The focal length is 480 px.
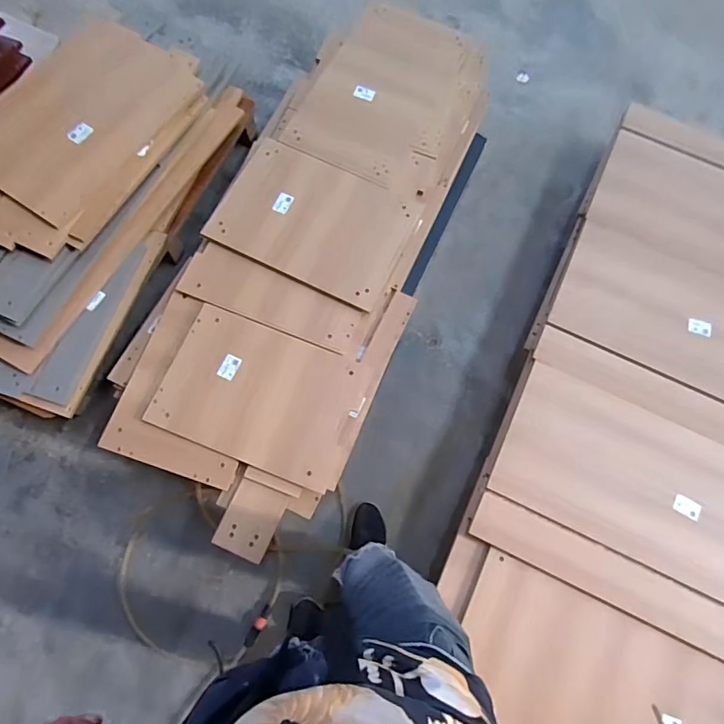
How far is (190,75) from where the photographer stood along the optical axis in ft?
4.256

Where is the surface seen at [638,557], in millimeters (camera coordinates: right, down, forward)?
(638, 451, 1096)

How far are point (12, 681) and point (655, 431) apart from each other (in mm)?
1686

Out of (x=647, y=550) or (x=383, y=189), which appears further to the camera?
(x=383, y=189)

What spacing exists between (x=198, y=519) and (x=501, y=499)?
773mm

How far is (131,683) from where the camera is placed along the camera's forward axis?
1.146 metres

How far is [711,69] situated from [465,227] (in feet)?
3.677

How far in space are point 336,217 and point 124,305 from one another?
0.631 meters

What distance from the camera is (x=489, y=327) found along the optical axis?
4.684 ft

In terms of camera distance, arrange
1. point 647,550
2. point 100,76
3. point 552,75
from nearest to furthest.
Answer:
point 647,550, point 100,76, point 552,75

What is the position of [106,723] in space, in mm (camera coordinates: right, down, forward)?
(-589, 834, 1098)

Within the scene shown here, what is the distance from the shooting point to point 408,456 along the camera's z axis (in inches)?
52.23

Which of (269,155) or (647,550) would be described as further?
(269,155)

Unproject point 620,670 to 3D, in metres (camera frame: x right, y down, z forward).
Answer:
(0.553, 0.660, 1.016)

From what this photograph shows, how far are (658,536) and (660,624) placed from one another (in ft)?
0.609

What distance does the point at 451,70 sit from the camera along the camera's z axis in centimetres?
142.2

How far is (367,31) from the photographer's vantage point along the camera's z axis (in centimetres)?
146.6

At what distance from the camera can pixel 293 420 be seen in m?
1.148

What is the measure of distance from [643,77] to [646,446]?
1345 millimetres

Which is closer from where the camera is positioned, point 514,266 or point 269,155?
point 269,155

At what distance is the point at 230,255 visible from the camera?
4.108ft

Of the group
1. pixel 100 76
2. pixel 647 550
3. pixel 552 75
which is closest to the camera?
pixel 647 550

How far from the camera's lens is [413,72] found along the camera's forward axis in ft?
4.656
